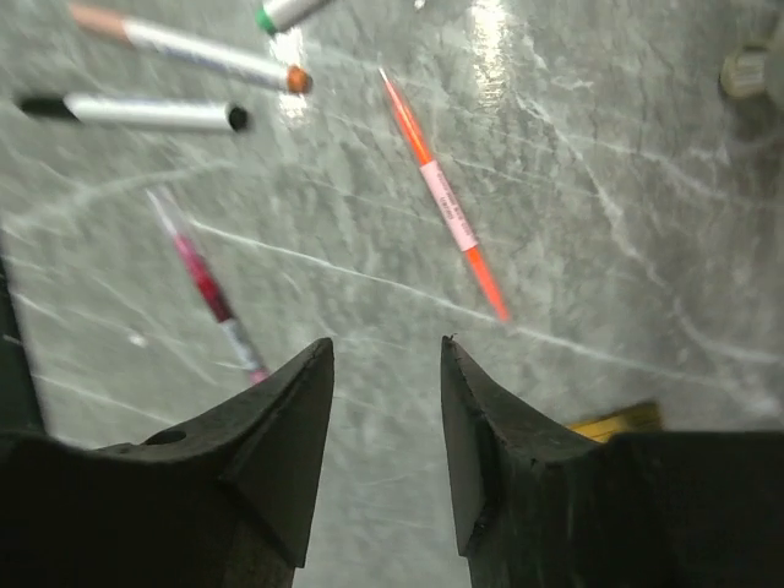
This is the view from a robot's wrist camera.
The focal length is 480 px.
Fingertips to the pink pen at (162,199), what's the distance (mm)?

Around 188 millimeters, I'd say.

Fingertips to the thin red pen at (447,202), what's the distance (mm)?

Around 124 millimeters, I'd say.

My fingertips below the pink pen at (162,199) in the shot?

Yes.

